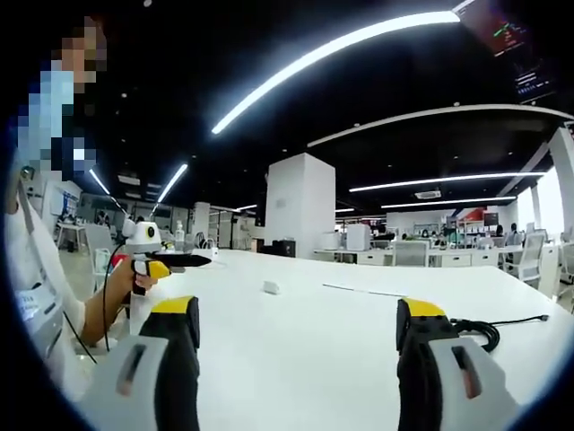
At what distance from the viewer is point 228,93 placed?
2076 millimetres

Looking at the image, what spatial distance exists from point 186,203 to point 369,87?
583.4cm

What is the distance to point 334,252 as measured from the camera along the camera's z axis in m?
2.854

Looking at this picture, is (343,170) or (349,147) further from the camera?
(343,170)

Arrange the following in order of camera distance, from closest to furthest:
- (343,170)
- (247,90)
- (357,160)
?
(247,90) < (357,160) < (343,170)

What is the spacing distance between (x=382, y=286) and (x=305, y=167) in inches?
126.40

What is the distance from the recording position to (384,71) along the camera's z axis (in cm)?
158.2

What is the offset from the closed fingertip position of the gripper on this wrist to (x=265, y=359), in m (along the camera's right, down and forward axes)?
(-0.051, 0.117, 0.057)

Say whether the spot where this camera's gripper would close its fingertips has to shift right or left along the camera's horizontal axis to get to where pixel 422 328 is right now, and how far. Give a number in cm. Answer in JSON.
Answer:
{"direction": "right", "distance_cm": 5.0}

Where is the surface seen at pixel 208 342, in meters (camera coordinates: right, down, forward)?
(-0.124, 0.171, 0.202)

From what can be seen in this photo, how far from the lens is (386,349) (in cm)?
19.5

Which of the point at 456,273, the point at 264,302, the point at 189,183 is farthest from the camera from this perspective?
the point at 189,183

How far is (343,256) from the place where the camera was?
319.1cm

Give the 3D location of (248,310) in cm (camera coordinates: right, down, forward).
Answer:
(-10.2, 19.0, 35.7)

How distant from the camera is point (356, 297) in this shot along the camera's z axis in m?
0.466

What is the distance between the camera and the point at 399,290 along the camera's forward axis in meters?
0.492

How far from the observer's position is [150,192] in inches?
191.64

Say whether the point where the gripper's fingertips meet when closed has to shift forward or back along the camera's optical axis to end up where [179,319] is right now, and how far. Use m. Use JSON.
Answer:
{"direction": "back", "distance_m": 0.058}

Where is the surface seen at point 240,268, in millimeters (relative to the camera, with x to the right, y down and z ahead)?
(-283, 242, 898)

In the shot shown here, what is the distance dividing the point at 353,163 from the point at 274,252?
269.1 cm

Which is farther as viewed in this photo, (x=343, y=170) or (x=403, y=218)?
(x=403, y=218)

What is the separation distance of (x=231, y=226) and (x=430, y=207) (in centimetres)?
630.8

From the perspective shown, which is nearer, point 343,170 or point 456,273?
point 456,273

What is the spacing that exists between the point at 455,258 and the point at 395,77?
2345mm

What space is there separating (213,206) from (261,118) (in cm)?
384.8

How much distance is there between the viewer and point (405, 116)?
7.262 ft

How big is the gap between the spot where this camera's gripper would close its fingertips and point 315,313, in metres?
0.270
